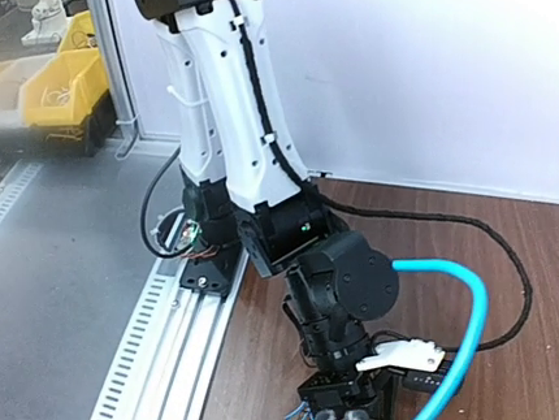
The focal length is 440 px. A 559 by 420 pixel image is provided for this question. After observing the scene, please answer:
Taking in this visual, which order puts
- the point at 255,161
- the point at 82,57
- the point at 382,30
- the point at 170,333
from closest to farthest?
the point at 255,161
the point at 170,333
the point at 382,30
the point at 82,57

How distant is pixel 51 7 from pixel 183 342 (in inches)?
42.73

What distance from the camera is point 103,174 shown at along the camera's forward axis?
2.445 ft

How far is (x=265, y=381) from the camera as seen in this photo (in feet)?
1.59

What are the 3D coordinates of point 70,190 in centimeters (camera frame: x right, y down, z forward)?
(-36.9, -3.2, 72.2)

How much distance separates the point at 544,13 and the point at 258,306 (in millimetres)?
555

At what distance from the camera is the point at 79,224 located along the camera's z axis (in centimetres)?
66.7

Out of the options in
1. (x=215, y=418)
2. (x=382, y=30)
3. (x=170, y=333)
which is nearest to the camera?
(x=215, y=418)

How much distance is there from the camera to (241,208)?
0.38m

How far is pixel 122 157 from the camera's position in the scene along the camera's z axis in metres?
0.78

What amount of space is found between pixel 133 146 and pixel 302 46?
0.37m

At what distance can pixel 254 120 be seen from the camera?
341mm

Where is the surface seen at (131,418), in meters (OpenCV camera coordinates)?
(-0.174, 0.237, 0.453)

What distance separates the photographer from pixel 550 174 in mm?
673

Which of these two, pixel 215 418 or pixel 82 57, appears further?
pixel 82 57

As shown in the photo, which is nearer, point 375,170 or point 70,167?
point 375,170

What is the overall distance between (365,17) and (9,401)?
2.286ft

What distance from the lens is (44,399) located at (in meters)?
0.46

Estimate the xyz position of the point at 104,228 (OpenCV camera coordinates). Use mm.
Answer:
(-275, 29, 658)

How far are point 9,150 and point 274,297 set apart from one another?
62.1 centimetres

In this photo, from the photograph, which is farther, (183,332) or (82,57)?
(82,57)

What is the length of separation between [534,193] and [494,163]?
9.9 centimetres

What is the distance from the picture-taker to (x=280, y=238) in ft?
1.27
